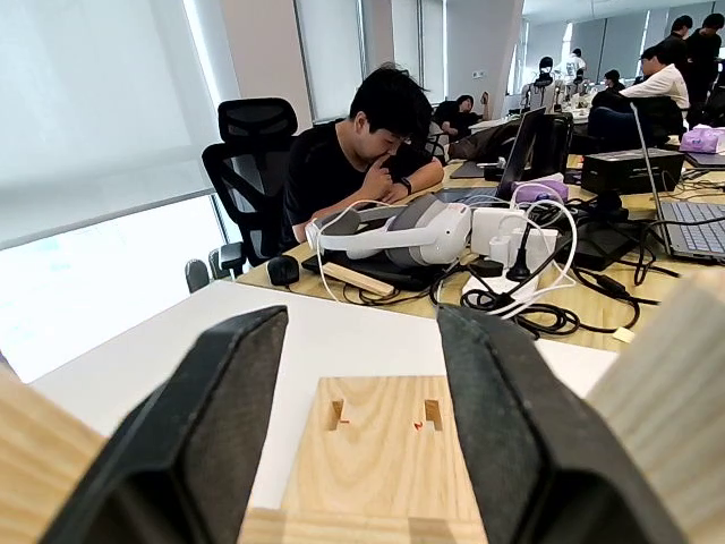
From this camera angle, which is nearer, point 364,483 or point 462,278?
point 364,483

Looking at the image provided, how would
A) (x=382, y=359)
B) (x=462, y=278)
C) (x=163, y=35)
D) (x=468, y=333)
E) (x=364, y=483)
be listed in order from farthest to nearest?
(x=163, y=35), (x=462, y=278), (x=382, y=359), (x=364, y=483), (x=468, y=333)

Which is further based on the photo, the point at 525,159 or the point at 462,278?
the point at 525,159

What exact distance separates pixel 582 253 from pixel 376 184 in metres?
0.615

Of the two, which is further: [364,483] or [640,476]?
[364,483]

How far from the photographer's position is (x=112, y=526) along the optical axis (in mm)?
48

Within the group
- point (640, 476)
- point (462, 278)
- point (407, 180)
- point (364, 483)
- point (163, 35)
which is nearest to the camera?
point (640, 476)

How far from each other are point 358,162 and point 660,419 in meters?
1.104

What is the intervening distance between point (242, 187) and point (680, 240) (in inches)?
52.29

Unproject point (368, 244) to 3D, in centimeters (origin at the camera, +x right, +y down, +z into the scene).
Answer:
(1.2, -8.2, 57.0)

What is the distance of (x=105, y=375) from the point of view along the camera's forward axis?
1.465 feet

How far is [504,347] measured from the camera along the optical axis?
70 mm

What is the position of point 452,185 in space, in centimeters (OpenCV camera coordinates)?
(33.2, -39.7, 125.7)

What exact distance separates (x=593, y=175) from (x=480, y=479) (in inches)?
45.47

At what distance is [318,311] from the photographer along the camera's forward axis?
53.0 centimetres

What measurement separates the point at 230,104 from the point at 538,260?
1269 millimetres

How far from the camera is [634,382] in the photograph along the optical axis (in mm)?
64

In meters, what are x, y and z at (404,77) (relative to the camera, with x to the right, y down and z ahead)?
(0.117, -0.583, 0.929)

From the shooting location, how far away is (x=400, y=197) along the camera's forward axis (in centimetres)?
115.5

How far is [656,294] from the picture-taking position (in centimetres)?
48.0

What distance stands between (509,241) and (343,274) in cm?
26.6

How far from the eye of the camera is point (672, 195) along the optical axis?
2.855 ft

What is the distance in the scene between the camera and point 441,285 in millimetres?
562
